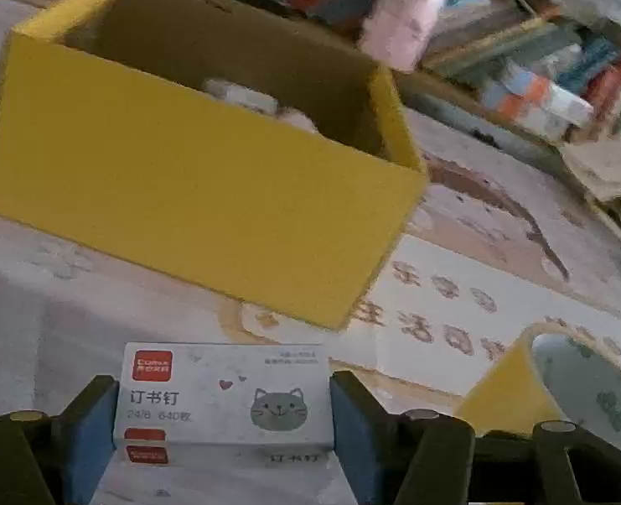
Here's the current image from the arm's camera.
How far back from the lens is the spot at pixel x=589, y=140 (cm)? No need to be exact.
95
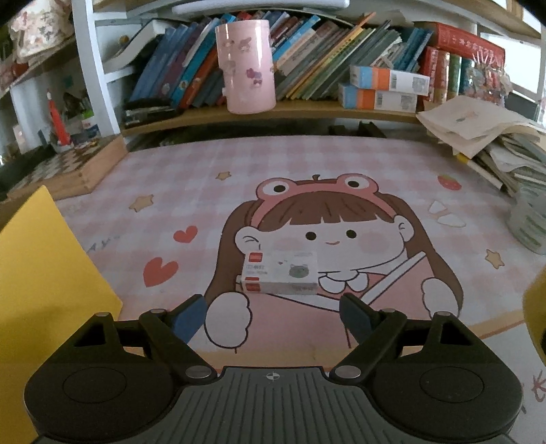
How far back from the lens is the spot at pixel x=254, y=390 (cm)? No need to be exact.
5
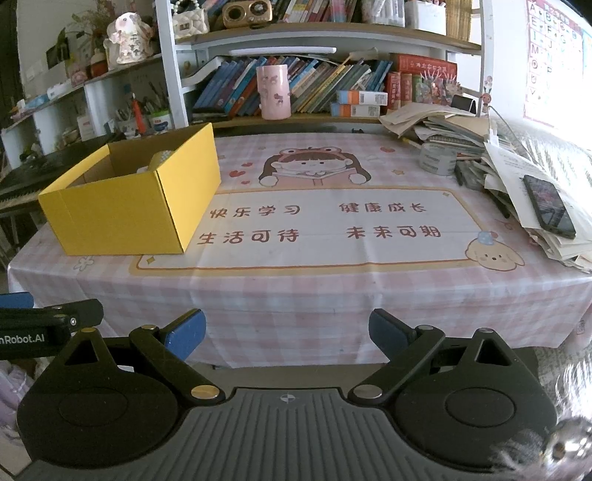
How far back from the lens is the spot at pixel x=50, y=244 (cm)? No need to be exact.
39
